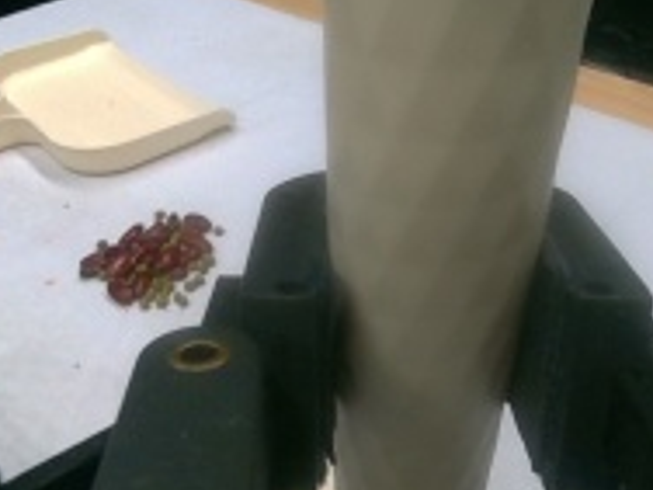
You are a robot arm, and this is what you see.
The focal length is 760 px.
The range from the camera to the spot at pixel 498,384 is 9.1 centimetres.
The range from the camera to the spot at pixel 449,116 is 6.6 centimetres.
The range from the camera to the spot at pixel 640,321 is 7.5 centimetres.
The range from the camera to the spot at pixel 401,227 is 7.4 centimetres.
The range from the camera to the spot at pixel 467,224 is 7.3 centimetres.
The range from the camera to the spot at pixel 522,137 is 6.9 centimetres.
